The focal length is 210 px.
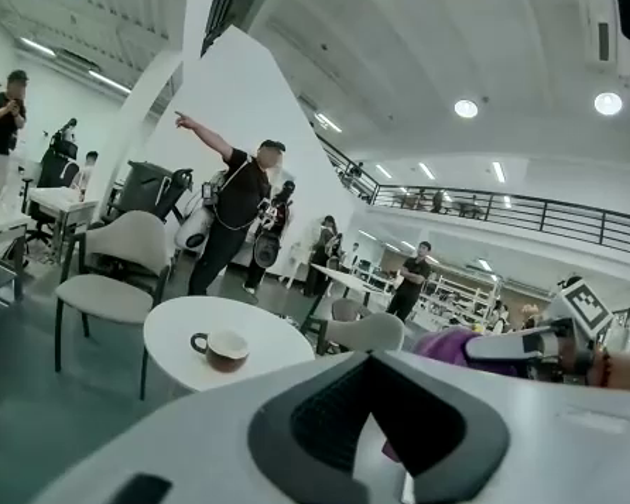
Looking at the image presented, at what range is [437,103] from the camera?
4.427 meters

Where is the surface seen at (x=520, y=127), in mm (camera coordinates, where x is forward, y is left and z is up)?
(3206, -4837, 3153)

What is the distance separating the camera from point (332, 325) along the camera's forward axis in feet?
3.708

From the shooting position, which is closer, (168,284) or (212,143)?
(212,143)

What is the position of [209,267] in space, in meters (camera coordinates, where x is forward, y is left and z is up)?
(1.728, 0.859, -0.125)

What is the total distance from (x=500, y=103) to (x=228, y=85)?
5767 mm

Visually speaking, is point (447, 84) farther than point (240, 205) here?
Yes

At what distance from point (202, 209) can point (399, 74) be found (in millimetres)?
5789

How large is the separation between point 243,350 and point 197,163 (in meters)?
3.275

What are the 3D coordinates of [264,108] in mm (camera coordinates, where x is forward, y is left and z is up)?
(3164, 914, 2328)

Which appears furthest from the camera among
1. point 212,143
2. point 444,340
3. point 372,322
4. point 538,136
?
point 538,136

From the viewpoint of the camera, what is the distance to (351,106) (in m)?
6.415

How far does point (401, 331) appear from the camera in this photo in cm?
89.0

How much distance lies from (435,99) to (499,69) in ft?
6.274

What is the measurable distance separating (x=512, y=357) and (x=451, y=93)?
6.411 m

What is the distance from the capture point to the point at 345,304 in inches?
59.13

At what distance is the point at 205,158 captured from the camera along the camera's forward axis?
9.735ft

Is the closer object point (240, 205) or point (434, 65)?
point (240, 205)

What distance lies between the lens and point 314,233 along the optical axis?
420.8 centimetres

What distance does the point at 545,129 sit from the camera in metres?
2.696

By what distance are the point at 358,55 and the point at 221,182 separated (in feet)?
18.229

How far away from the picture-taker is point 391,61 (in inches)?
158.36

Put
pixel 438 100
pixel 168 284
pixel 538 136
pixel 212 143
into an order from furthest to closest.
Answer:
pixel 438 100, pixel 538 136, pixel 168 284, pixel 212 143
